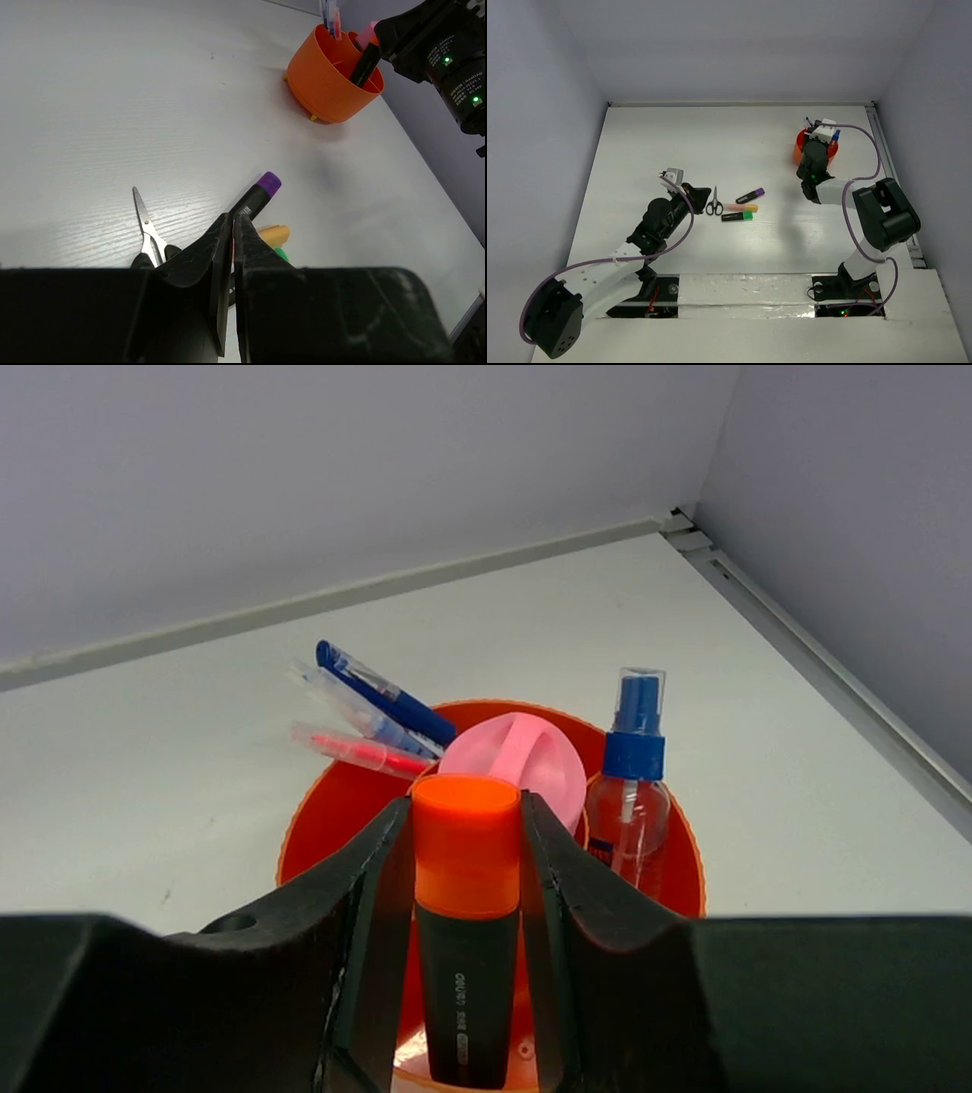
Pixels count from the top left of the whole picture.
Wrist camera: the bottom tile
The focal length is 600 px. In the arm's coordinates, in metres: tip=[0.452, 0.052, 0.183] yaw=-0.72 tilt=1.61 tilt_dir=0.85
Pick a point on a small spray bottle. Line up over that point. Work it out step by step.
Small spray bottle: at (631, 774)
Going straight down, the gripper lands at: (467, 811)
Offset right in the image ≈ 0.056 m
Offset up in the image ≈ 0.049 m
Image right, in the arm's axes = (cos(yaw), sin(yaw)) = (cos(-0.72), sin(-0.72)) = (0.752, -0.659)
Image up, in the arm's axes = (-sin(yaw), cos(yaw)) = (0.659, 0.752)
Move = offset right × image right + offset up × image up = 0.056 × (0.752, -0.659) + 0.049 × (0.659, 0.752) = (0.074, 0.000) m
Goal = tip + move = (0.452, 0.052) + (0.074, 0.000) = (0.526, 0.052) m
Length of the move = √(0.074² + 0.000²) = 0.074 m
Lined up already (within 0.02 m)? 0.074 ≥ 0.02, so no
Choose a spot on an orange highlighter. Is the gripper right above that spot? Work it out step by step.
Orange highlighter: at (465, 972)
Going straight down, the gripper lands at: (467, 811)
Offset right in the image ≈ -0.001 m
Offset up in the image ≈ -0.033 m
Image right, in the arm's axes = (cos(yaw), sin(yaw)) = (cos(-0.72), sin(-0.72)) = (0.752, -0.659)
Image up, in the arm's axes = (-sin(yaw), cos(yaw)) = (0.659, 0.752)
Move = offset right × image right + offset up × image up = -0.001 × (0.752, -0.659) + (-0.033) × (0.659, 0.752) = (-0.022, -0.024) m
Goal = tip + move = (0.452, 0.052) + (-0.022, -0.024) = (0.430, 0.028) m
Length of the move = √((-0.022)² + (-0.024)²) = 0.033 m
Lined up (within 0.02 m)? 0.033 ≥ 0.02, so no
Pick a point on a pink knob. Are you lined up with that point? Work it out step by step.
Pink knob: at (517, 762)
Going straight down, the gripper lands at: (467, 811)
Offset right in the image ≈ 0.013 m
Offset up in the image ≈ 0.014 m
Image right, in the arm's axes = (cos(yaw), sin(yaw)) = (cos(-0.72), sin(-0.72)) = (0.752, -0.659)
Image up, in the arm's axes = (-sin(yaw), cos(yaw)) = (0.659, 0.752)
Move = offset right × image right + offset up × image up = 0.013 × (0.752, -0.659) + 0.014 × (0.659, 0.752) = (0.019, 0.002) m
Goal = tip + move = (0.452, 0.052) + (0.019, 0.002) = (0.471, 0.054) m
Length of the move = √(0.019² + 0.002²) = 0.019 m
Lined up (within 0.02 m)? 0.019 < 0.02, so yes
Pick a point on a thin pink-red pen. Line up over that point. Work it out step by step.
Thin pink-red pen: at (357, 749)
Going straight down, the gripper lands at: (467, 811)
Offset right in the image ≈ -0.040 m
Offset up in the image ≈ 0.049 m
Image right, in the arm's axes = (cos(yaw), sin(yaw)) = (cos(-0.72), sin(-0.72)) = (0.752, -0.659)
Image up, in the arm's axes = (-sin(yaw), cos(yaw)) = (0.659, 0.752)
Move = offset right × image right + offset up × image up = -0.040 × (0.752, -0.659) + 0.049 × (0.659, 0.752) = (0.002, 0.063) m
Goal = tip + move = (0.452, 0.052) + (0.002, 0.063) = (0.454, 0.115) m
Length of the move = √(0.002² + 0.063²) = 0.063 m
Lined up already (within 0.02 m)? 0.063 ≥ 0.02, so no
